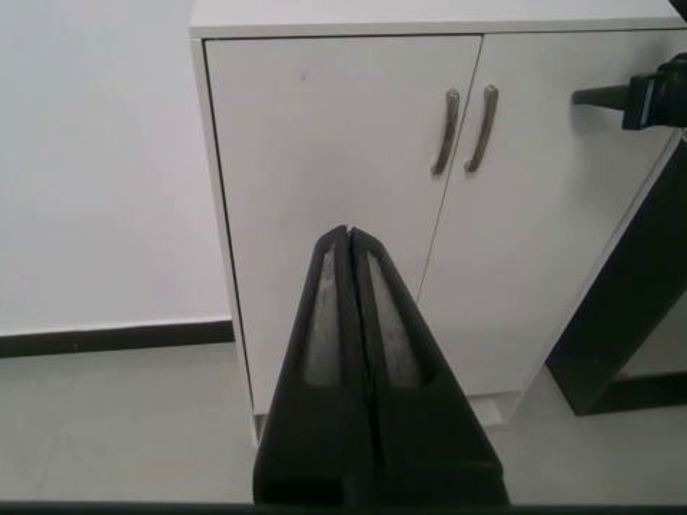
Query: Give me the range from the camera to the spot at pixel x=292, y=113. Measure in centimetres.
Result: Approx. 48.6cm
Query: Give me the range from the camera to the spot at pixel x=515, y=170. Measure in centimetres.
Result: Approx. 59.7cm
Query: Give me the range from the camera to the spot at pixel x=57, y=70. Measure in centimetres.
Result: Approx. 70.3cm
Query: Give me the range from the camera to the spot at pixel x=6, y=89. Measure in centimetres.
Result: Approx. 70.6cm
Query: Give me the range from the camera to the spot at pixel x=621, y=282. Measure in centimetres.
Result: Approx. 94.4cm
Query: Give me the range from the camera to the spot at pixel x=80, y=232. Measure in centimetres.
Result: Approx. 90.1cm
